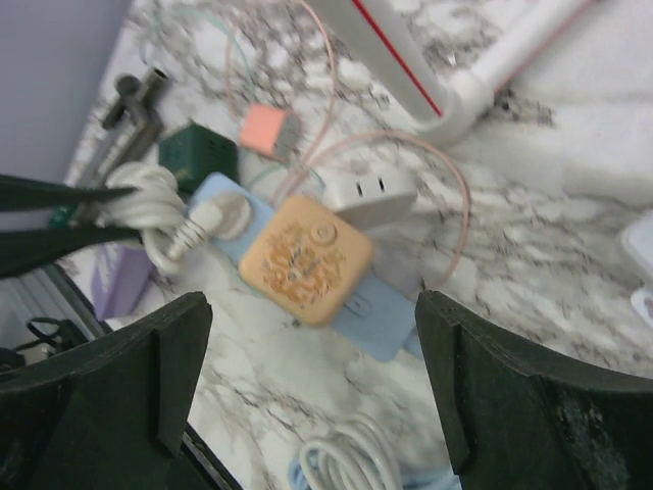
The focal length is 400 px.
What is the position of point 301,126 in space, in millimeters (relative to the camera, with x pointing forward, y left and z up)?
(362, 25, 109)

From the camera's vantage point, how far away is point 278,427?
343 mm

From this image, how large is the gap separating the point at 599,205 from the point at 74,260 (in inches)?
23.32

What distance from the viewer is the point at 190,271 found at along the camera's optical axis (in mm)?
419

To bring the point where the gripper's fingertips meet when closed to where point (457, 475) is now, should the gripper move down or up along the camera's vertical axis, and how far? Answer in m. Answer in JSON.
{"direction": "down", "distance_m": 0.040}

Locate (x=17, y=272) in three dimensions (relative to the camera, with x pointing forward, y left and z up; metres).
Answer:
(0.224, 0.176, -0.014)

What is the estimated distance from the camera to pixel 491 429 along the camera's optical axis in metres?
0.082

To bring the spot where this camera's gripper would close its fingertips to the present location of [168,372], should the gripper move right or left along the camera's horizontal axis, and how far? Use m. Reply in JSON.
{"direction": "left", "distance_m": 0.038}

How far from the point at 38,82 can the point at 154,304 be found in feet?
1.217

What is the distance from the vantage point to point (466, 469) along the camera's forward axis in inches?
3.84

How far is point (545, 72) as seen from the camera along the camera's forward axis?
26.2cm

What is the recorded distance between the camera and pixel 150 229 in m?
0.239

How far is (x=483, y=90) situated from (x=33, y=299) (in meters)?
0.663

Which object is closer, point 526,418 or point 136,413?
point 526,418

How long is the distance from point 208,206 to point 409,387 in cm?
18.7

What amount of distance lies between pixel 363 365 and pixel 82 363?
24.9 centimetres

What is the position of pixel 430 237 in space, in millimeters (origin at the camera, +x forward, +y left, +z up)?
(292, -73, 7)

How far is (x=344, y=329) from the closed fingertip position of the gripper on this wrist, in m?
0.111

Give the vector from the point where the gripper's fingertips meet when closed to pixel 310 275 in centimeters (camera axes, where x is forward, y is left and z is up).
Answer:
(5.5, 0.3, 0.5)

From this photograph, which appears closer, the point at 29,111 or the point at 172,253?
the point at 172,253

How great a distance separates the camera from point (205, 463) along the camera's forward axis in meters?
0.387

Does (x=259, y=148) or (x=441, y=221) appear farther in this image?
(x=259, y=148)

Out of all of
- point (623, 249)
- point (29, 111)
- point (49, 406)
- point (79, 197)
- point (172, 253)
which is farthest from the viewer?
point (29, 111)

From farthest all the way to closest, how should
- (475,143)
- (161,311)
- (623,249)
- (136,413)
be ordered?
(475,143)
(623,249)
(161,311)
(136,413)

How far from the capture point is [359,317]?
0.836ft

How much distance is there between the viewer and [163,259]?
0.785 ft

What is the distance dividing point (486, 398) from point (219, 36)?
0.461 m
